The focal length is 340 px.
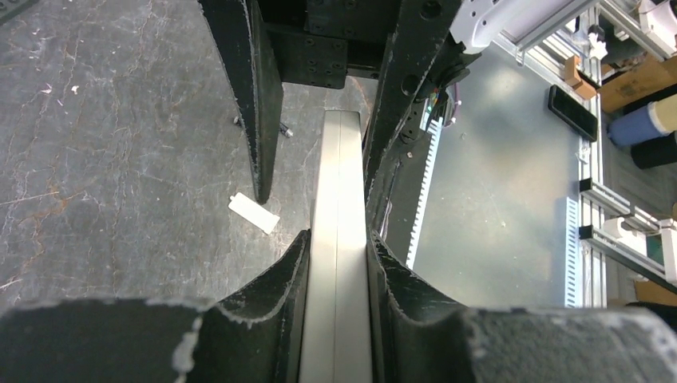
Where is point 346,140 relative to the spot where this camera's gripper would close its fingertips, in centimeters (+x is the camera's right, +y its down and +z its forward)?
(0.4, -4.3, 1.2)

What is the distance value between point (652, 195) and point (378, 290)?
3109 millimetres

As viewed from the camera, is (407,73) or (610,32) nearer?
(407,73)

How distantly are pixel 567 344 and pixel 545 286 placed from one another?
0.706 meters

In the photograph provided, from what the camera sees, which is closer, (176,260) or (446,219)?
(176,260)

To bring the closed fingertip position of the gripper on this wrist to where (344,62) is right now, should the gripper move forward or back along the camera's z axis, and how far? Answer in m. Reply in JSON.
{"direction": "forward", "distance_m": 0.036}

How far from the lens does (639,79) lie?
2184 mm

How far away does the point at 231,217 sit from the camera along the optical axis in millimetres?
424

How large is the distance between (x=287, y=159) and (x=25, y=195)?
0.282 meters

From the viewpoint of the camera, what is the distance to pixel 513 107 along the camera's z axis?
28.71 inches

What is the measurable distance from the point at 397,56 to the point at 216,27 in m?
0.075

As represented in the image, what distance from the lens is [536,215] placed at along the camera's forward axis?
0.666m

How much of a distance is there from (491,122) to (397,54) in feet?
2.006

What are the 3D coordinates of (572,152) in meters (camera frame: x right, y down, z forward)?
(0.520, -0.090, 0.777)

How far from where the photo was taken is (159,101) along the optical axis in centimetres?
42.4

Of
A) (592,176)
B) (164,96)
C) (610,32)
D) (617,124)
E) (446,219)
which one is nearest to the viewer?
(164,96)

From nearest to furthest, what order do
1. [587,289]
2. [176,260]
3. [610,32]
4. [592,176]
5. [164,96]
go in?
[176,260]
[164,96]
[587,289]
[592,176]
[610,32]

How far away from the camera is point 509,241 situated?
616mm

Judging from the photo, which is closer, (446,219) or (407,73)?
(407,73)

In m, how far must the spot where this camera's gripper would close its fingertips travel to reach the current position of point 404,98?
0.068

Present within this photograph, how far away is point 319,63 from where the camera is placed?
18.9 centimetres

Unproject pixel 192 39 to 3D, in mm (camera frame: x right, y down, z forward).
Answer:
(-206, -208, 465)

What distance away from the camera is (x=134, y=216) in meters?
0.379

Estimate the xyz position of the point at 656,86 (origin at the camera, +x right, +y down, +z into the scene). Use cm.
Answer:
(199.2, -67.0, 216.9)

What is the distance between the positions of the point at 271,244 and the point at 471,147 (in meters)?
0.414

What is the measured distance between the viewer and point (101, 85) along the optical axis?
401mm

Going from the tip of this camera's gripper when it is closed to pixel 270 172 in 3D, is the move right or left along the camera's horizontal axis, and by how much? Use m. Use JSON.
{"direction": "left", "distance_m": 0.039}
